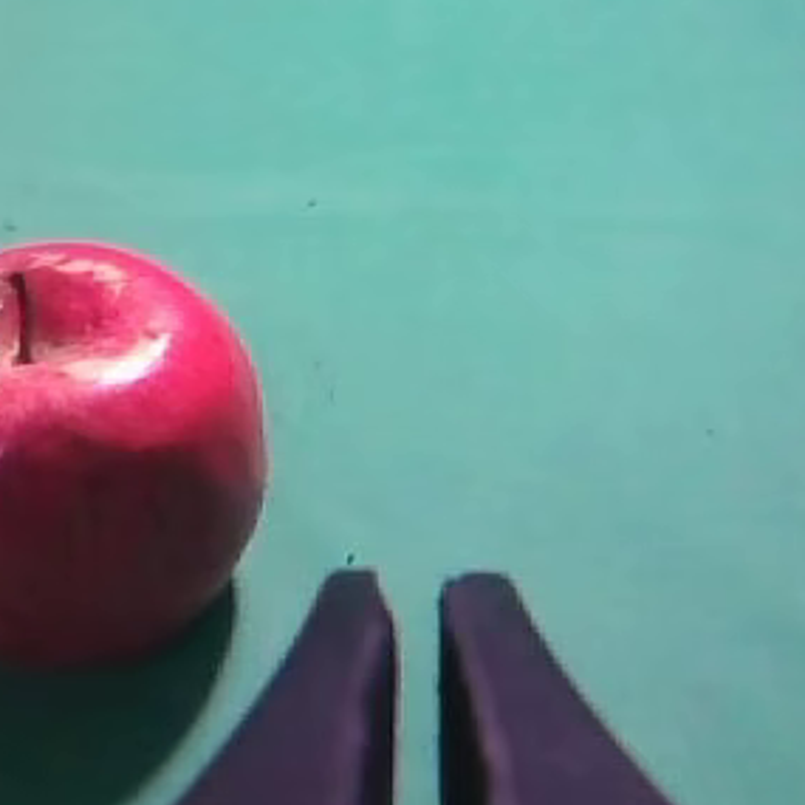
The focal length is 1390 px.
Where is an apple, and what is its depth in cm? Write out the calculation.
Pixel: (49, 444)
Edges: (46, 244), (46, 662)
Size in the image = 662 - 244 = 418 px
Actual size ≈ 7.5 cm
Distance = focal length * actual size / size in the image = 1390 * 7.5 / 418 = 24.9 cm
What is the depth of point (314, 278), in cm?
36.8
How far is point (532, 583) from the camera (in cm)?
28.6
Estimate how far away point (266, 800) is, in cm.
8.2
